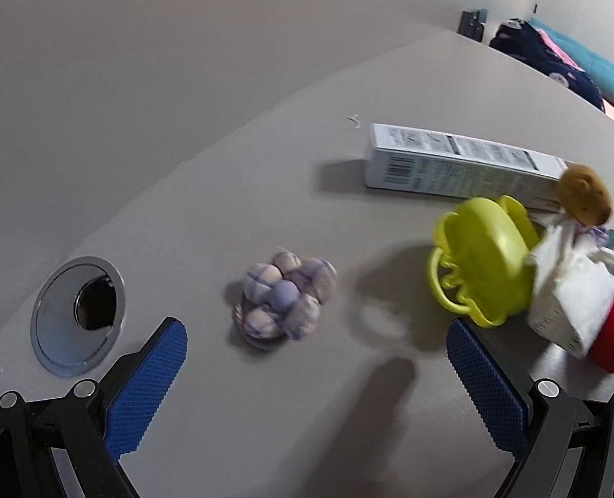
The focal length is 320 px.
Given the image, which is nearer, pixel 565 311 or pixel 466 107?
pixel 565 311

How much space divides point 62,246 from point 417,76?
320 millimetres

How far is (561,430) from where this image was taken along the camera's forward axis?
4.6cm

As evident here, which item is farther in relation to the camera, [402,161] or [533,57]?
[533,57]

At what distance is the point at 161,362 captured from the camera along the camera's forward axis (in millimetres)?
91

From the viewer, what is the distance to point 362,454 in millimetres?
98

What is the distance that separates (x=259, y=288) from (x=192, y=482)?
0.084 metres

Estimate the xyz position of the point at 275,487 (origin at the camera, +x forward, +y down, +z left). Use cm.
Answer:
(9.0, 8.6, 1.2)

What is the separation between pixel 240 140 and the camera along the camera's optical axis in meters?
0.195

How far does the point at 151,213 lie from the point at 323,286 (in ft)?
0.350

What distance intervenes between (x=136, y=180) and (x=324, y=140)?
0.119 m

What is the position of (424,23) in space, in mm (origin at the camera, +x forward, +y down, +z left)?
(312, -288, -148)

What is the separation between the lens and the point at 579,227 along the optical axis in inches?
4.75

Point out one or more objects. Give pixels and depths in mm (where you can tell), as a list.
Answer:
- open white carton (450, 164): 152 mm
- brown plush capybara (583, 192): 116 mm
- lime plastic toy (480, 262): 113 mm
- metal cable grommet (79, 313)
- purple checked scrunchie (285, 298): 118 mm

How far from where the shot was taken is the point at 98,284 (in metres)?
0.134

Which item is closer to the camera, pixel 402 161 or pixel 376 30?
pixel 402 161

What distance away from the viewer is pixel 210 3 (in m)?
0.124

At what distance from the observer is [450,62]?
11.62 inches
